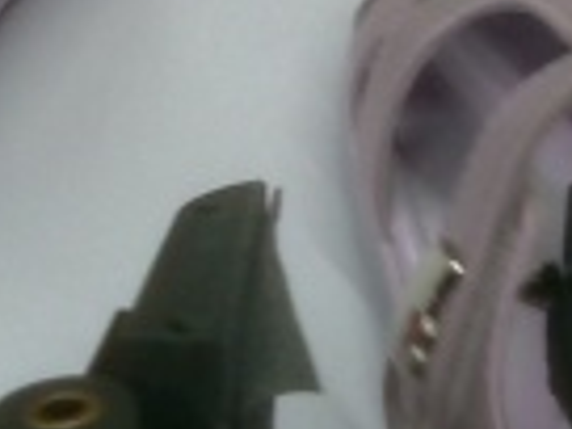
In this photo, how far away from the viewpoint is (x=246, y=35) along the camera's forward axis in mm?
216

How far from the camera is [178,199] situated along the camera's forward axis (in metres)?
0.187

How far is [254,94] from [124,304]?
0.192 ft

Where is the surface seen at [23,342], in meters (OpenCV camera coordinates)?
(-0.047, 0.023, 0.169)

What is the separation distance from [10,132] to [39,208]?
0.023 metres

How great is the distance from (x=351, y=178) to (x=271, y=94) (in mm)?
30

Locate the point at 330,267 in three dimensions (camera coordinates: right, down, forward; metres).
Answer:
(0.009, 0.010, 0.175)

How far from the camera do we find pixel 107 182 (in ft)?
0.626

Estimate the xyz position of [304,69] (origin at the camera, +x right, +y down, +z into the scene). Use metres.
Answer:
(0.005, -0.033, 0.208)

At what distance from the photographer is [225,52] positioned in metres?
0.213

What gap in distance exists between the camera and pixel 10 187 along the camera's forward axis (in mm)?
191

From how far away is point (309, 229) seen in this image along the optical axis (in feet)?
0.593

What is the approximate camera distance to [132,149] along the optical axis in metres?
0.196

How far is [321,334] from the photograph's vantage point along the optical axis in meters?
0.166

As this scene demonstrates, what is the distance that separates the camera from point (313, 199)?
185mm
